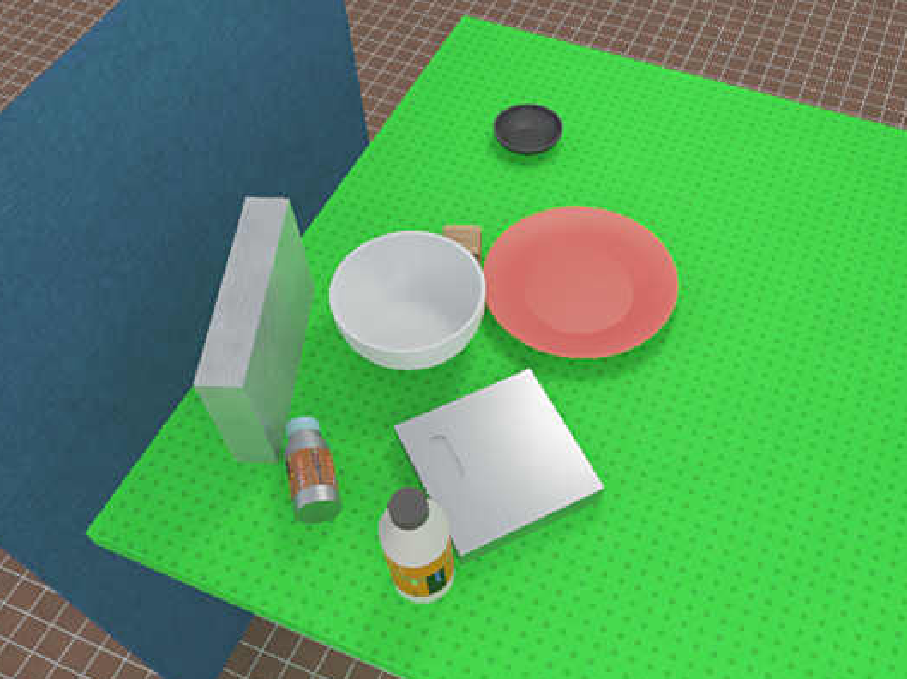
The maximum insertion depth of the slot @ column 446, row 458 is 3 millimeters.
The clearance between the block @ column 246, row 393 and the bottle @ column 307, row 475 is 7 millimeters.
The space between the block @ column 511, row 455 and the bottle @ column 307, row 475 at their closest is 61 millimeters.
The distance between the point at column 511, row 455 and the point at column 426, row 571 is 153 millimeters.
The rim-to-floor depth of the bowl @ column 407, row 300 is 65 millimeters.
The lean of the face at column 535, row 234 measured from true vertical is 64°.
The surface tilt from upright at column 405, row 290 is 49°.
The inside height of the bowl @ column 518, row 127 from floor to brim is 20 millimeters.
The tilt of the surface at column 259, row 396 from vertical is 0°.
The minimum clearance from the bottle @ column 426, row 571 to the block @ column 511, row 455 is 5 millimeters.
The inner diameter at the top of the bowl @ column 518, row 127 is 77 millimeters.
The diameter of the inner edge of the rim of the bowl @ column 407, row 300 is 143 millimeters.
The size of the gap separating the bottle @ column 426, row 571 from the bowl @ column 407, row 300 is 160 millimeters.
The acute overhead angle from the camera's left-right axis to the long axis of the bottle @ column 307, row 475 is 76°.
